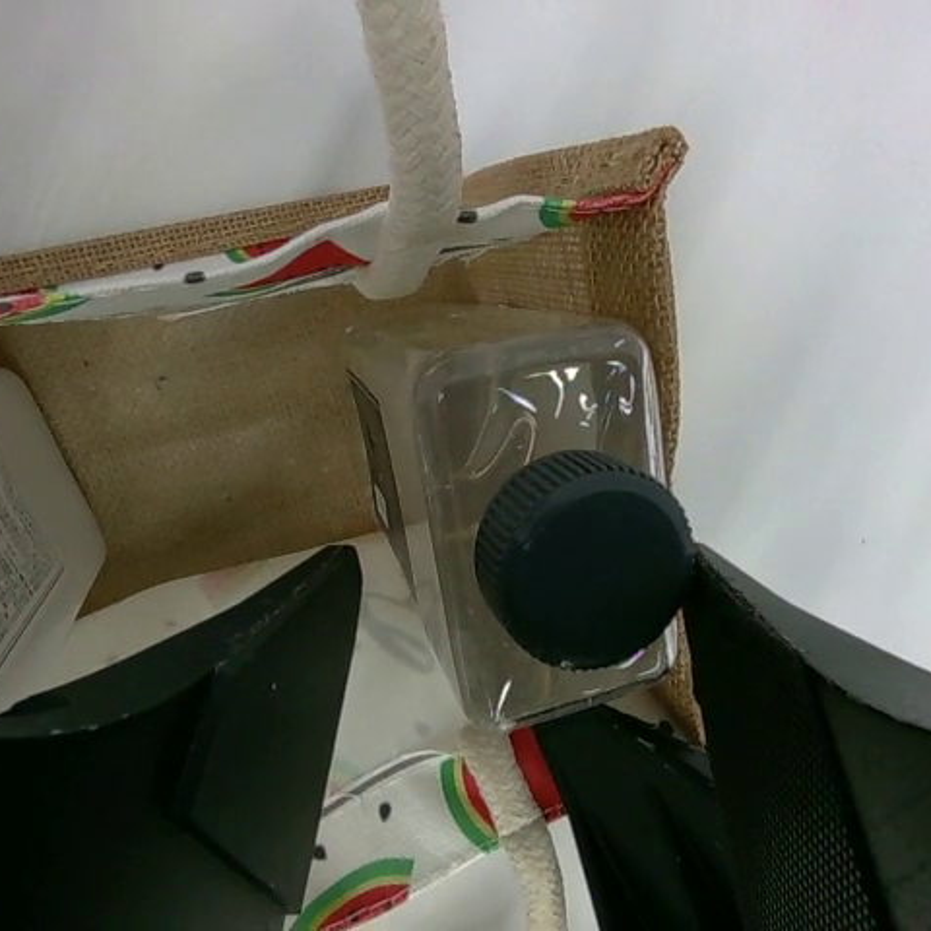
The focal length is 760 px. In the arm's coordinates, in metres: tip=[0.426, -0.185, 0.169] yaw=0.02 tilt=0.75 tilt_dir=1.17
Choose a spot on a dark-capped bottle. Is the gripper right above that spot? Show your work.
Dark-capped bottle: at (538, 447)
Going straight down, the gripper lands at: (378, 446)
Gap right in the picture ≈ -0.001 m
Gap up in the picture ≈ 0.026 m
Picture right, in the arm's axes = (cos(yaw), sin(yaw)) = (cos(0.02), sin(0.02)) = (1.000, 0.020)
Picture up, in the arm's axes = (-sin(yaw), cos(yaw)) = (-0.020, 1.000)
Move = gap right · picture right + gap up · picture up = -0.001 · (1.000, 0.020) + 0.026 · (-0.020, 1.000) = (-0.002, 0.026) m
Goal = tip + move = (0.426, -0.185) + (-0.002, 0.026) = (0.424, -0.159) m
Length of the move = √((-0.002)² + 0.026²) = 0.026 m
Lined up (within 0.02 m)? 0.026 ≥ 0.02, so no
